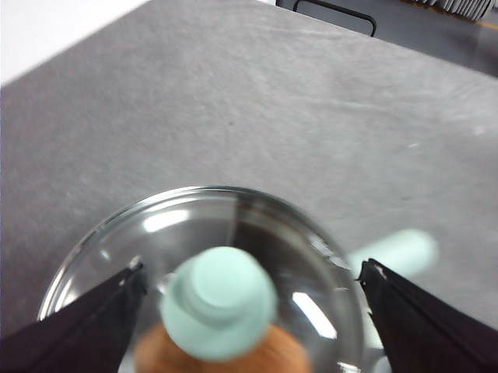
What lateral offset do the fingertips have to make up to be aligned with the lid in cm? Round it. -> left 2
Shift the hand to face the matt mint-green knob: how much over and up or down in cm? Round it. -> left 1 / down 2
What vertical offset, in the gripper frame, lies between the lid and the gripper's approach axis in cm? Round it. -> down 1
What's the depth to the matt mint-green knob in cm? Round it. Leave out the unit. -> 14
